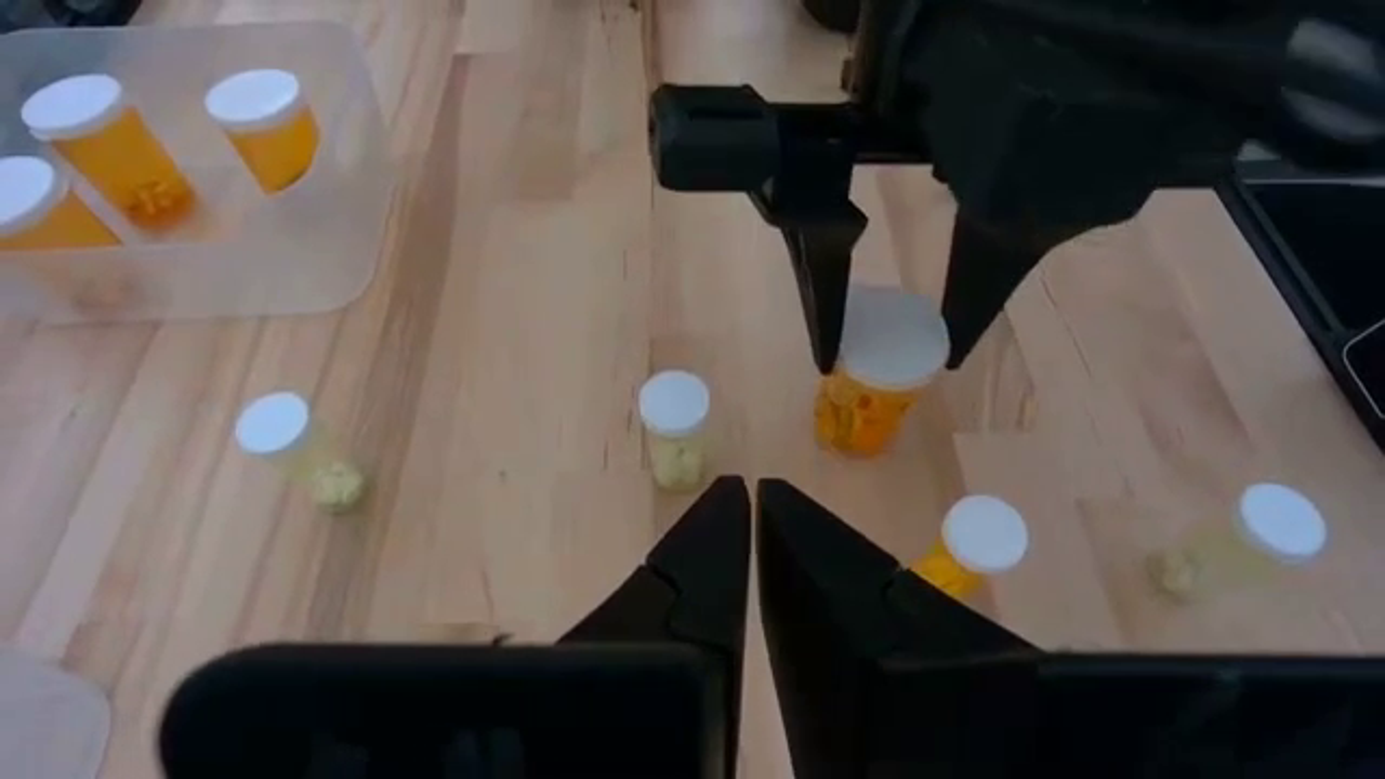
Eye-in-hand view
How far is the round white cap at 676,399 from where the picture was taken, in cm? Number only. 26.3
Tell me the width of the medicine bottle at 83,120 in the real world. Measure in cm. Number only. 4.2
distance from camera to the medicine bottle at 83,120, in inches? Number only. 13.3
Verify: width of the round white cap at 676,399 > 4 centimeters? no
